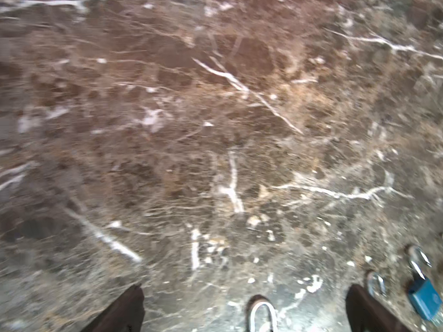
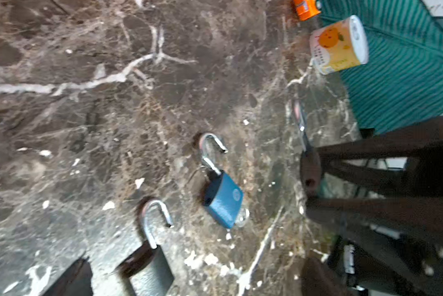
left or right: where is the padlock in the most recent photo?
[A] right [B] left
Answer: [B]
